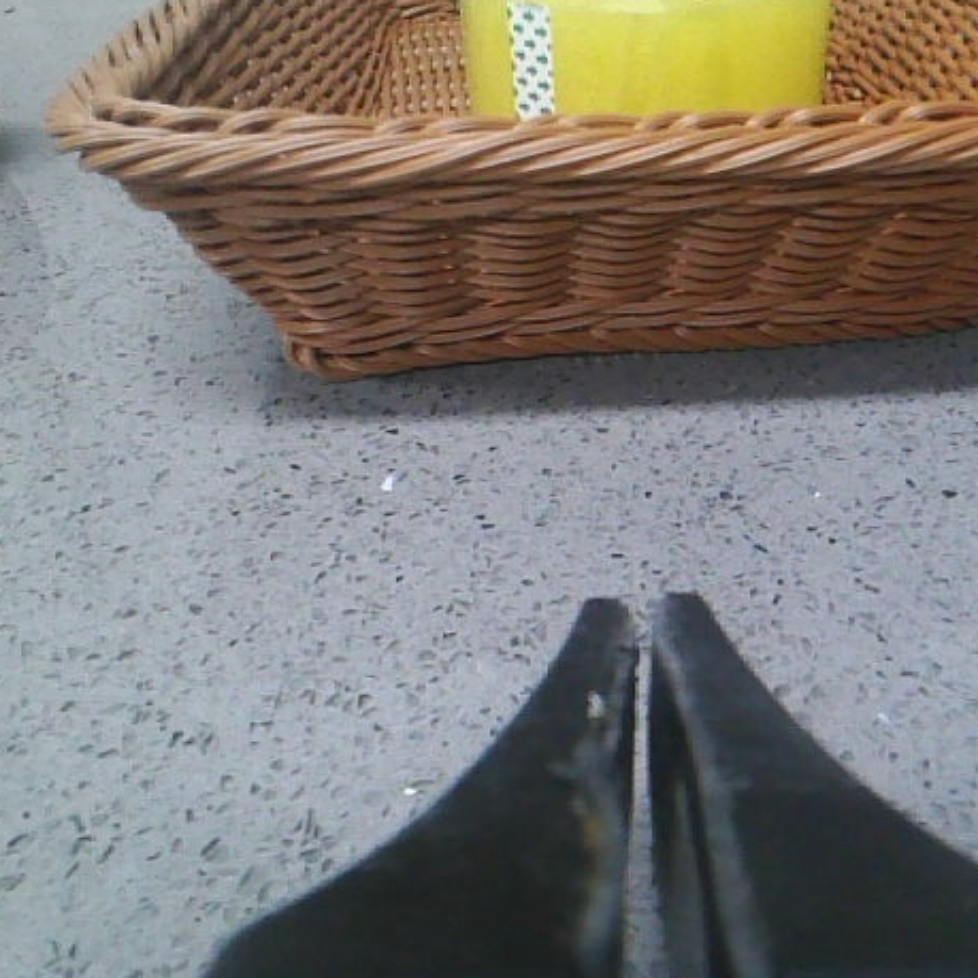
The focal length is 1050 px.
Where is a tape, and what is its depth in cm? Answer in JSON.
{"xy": [572, 35], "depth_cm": 27.3}
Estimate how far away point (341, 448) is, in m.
0.224
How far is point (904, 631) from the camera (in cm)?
18.0
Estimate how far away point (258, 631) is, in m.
0.181
